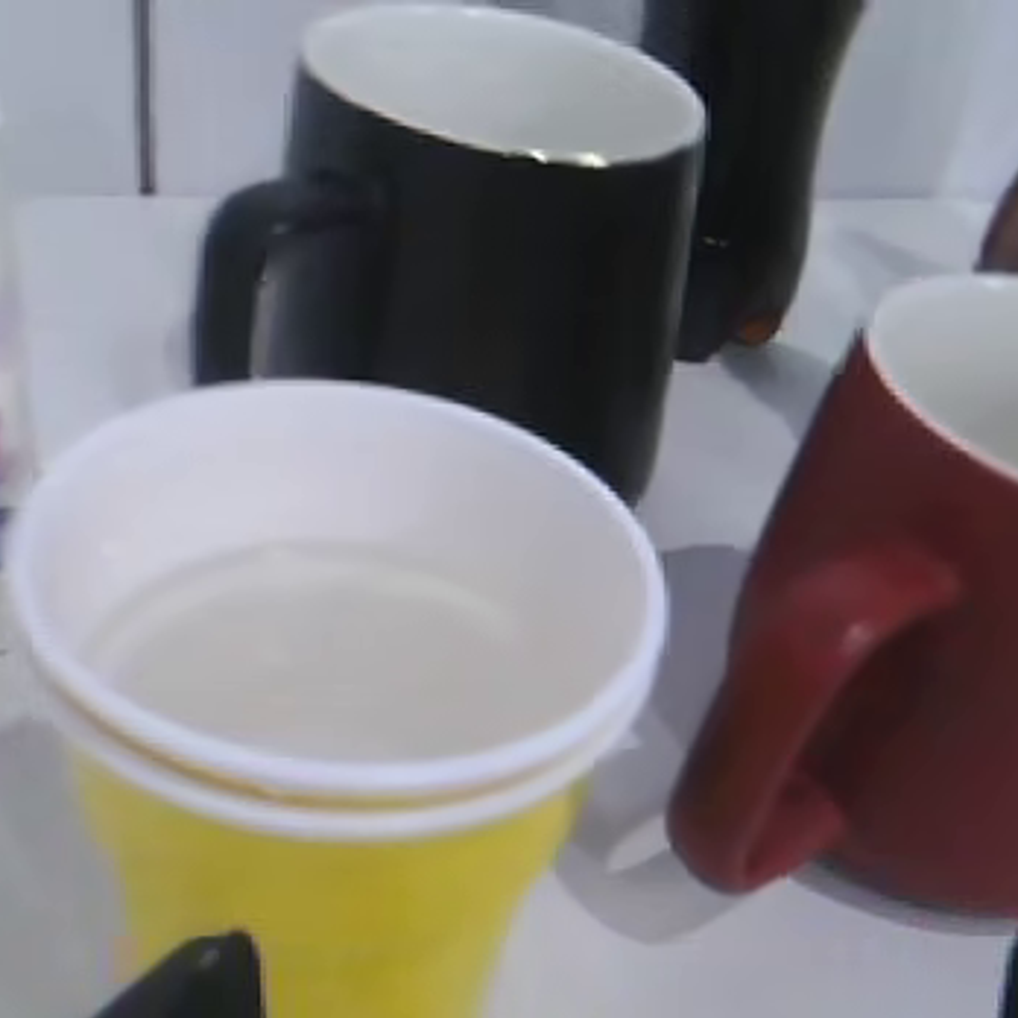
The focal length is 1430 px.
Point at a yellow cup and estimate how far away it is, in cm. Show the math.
Position in the image: (375, 876)
Opposite edges: (94, 830), (655, 654)
Size in pixels = √((655 − 94)² + (830 − 654)²) = 588 px
Physical size ≈ 6.2 cm
Distance from the camera = focal length × physical size / size in pixels = 1430 × 6.2 / 588 = 15.1 cm
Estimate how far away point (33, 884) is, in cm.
21.8
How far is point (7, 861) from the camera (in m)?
0.22
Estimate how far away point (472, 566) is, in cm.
18.8
